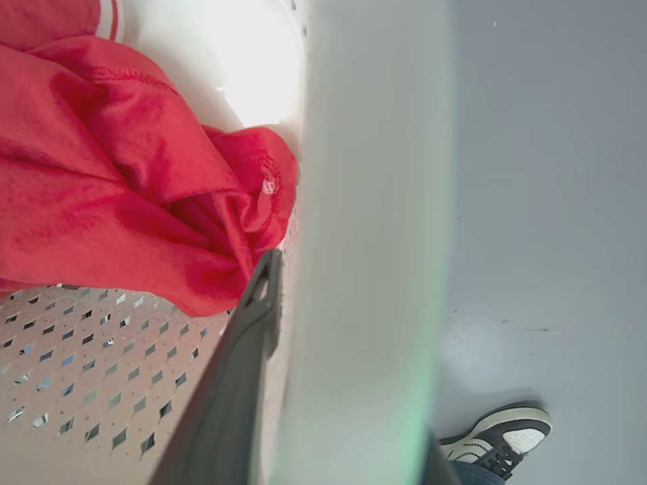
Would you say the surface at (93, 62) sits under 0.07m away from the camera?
no
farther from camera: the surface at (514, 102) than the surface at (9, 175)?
yes
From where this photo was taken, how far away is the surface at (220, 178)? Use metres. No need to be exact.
Its depth is about 0.19m.
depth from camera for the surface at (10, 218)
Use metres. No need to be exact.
I'd say 0.15m.
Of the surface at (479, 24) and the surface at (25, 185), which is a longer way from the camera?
The surface at (479, 24), it's more distant.
